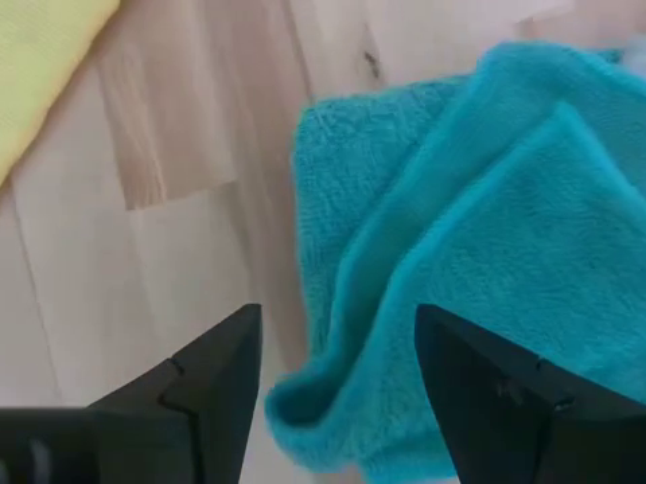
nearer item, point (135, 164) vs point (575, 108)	point (575, 108)
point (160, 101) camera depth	16.2 cm
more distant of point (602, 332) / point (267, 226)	point (267, 226)
